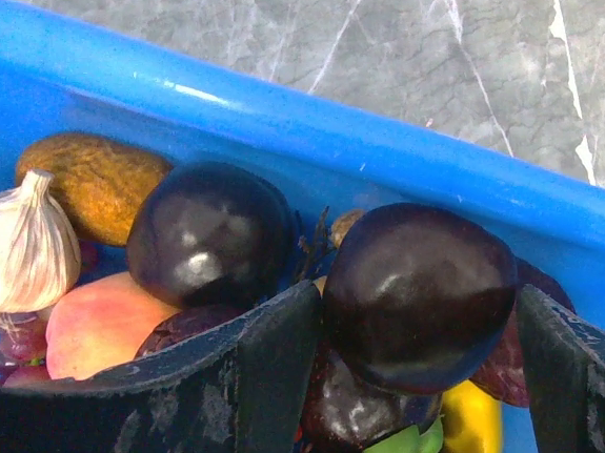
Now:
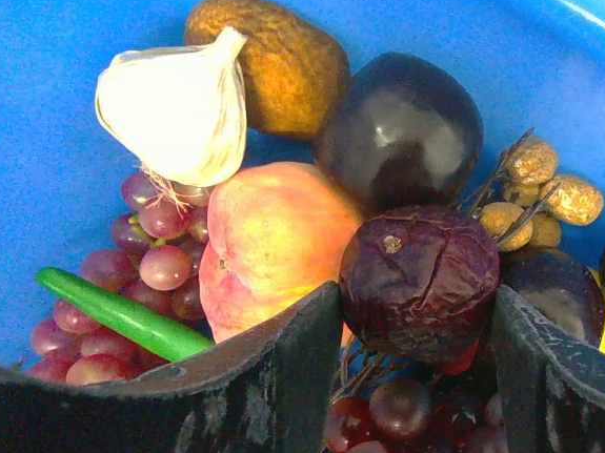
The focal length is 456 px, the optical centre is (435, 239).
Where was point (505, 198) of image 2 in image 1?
hidden
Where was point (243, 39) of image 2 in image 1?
[47, 176]
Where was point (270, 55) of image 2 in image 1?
[84, 184]
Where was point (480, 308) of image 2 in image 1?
moved
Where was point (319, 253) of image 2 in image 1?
[128, 358]
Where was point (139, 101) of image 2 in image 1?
out of view
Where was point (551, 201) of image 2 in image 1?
hidden
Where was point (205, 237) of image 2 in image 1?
hidden
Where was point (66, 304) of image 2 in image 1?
out of view
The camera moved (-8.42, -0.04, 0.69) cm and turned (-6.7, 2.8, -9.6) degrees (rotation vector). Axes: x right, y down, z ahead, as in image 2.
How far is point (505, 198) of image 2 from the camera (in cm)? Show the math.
Same point in image 1: hidden, so can't triangulate
Depth by eye ≈ 19.6 cm
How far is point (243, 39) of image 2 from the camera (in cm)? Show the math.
Same point in image 1: (47, 176)
Lens distortion: too large to triangulate
Depth by eye ≈ 15.4 cm
